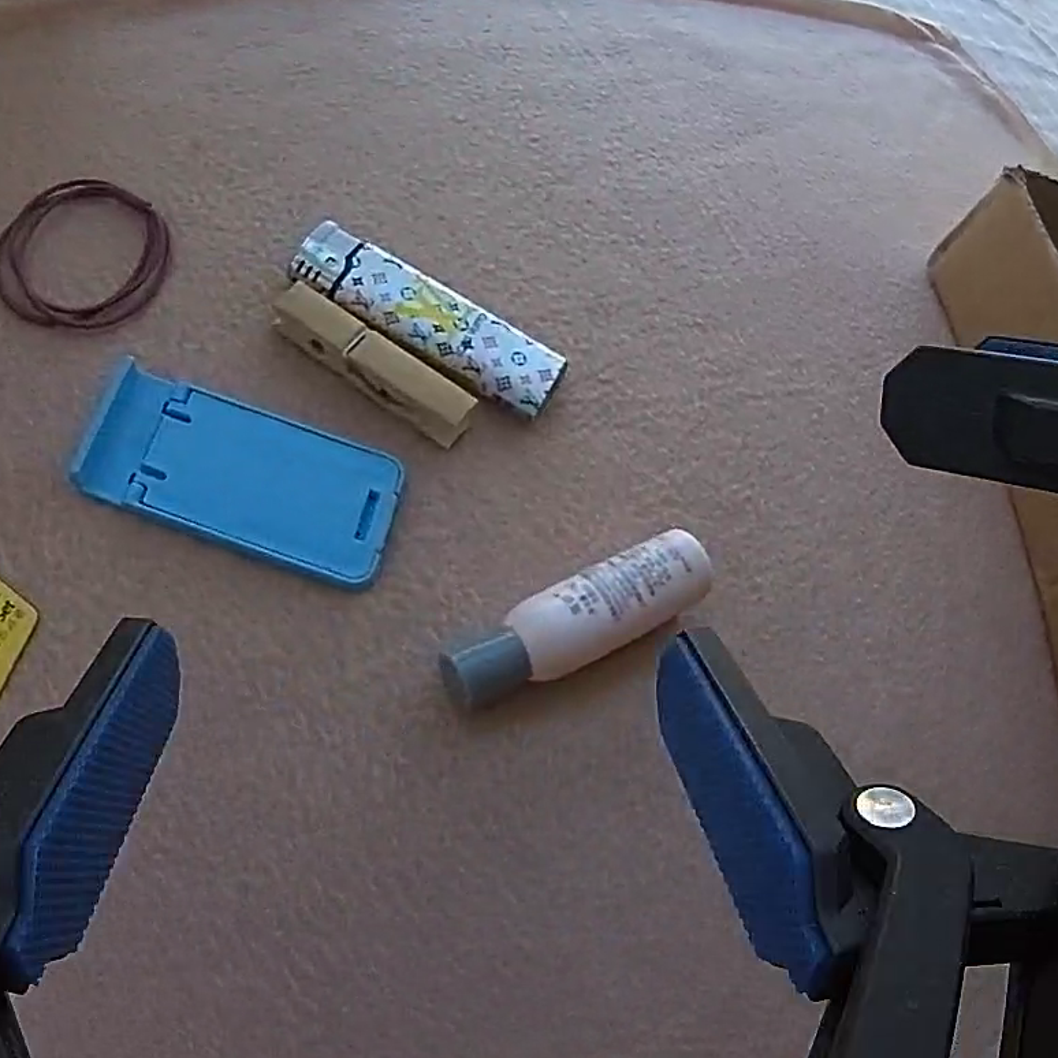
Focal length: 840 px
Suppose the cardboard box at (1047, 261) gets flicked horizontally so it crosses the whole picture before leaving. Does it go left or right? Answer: left
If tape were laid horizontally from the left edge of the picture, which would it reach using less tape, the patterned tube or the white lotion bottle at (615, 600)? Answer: the patterned tube
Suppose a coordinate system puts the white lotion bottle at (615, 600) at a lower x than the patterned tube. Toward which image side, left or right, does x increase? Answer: left
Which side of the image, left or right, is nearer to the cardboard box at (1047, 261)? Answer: right
